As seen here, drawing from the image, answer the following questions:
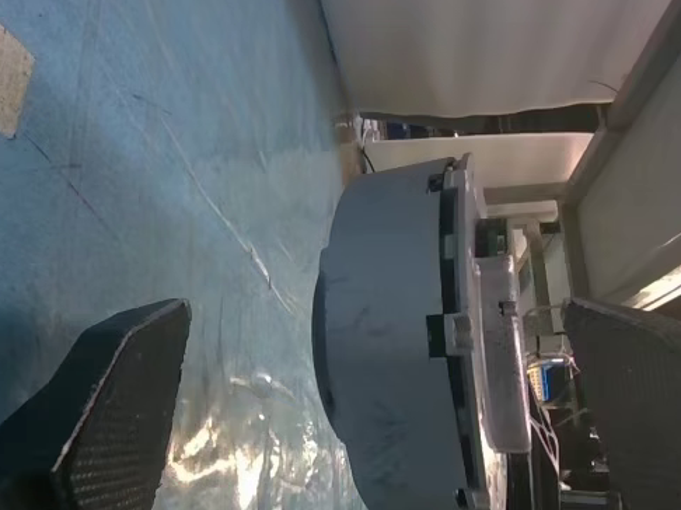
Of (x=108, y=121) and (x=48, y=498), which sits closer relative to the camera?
(x=48, y=498)

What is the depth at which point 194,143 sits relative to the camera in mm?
230

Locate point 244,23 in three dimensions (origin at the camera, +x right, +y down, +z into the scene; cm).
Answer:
(-5.9, -14.1, 34.1)

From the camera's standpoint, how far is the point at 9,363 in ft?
0.349

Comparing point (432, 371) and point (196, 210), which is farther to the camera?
point (196, 210)

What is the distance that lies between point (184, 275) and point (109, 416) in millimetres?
141

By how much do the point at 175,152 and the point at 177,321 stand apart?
0.126 meters

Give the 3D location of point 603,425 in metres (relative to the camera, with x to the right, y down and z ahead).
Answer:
(0.044, 0.028, 0.091)

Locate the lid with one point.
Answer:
(496,356)

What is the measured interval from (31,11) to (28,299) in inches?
2.68

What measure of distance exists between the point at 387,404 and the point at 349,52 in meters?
0.841

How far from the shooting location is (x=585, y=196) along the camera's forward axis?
88.4 centimetres

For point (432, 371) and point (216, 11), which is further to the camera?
point (216, 11)

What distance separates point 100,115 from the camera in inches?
6.06

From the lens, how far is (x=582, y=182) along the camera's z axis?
2.862 feet

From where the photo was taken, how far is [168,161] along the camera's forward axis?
20.0 centimetres

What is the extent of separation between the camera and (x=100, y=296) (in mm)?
143

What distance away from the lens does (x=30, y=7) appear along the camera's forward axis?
5.05 inches
